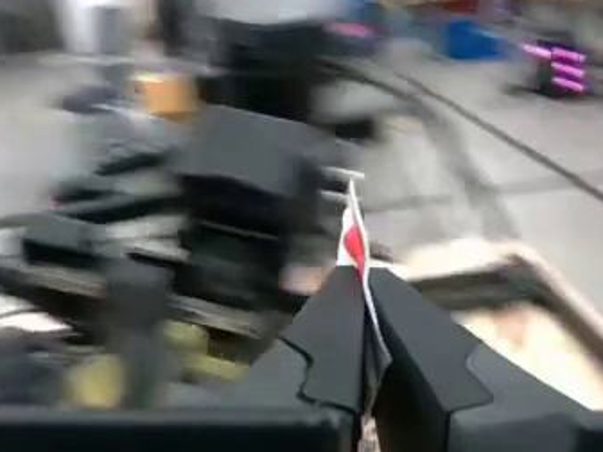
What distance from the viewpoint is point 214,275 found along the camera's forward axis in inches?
9.66

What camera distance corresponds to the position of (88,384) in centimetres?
57.3

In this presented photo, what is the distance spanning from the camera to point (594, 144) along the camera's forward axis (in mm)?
3727

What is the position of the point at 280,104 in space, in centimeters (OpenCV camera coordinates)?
(-0.9, -5.6, 26.4)

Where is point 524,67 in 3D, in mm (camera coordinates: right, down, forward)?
(1990, -1416, 5076)

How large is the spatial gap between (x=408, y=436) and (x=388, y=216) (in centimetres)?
306.1

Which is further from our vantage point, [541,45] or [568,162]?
[541,45]

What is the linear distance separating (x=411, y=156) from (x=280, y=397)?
12.845ft

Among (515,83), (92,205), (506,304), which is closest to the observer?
(506,304)

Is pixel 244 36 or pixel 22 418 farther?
pixel 244 36

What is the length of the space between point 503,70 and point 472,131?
1.804 m

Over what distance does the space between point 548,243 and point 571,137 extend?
1.619 meters

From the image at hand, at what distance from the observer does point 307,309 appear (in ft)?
0.282

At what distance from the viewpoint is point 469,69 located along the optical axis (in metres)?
5.812

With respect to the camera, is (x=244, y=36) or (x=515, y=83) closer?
(x=244, y=36)

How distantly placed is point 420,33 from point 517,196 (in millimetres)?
3005

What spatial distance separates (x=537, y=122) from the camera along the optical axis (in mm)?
4295

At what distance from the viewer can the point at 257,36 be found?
0.244m

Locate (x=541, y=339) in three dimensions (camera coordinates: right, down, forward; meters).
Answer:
(0.266, 0.126, 0.649)

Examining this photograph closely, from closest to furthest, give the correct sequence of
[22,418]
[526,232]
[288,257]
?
[22,418] < [288,257] < [526,232]

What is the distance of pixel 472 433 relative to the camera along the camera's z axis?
0.056 meters

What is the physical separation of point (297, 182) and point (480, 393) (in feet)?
0.530

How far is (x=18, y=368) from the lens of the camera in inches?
24.67
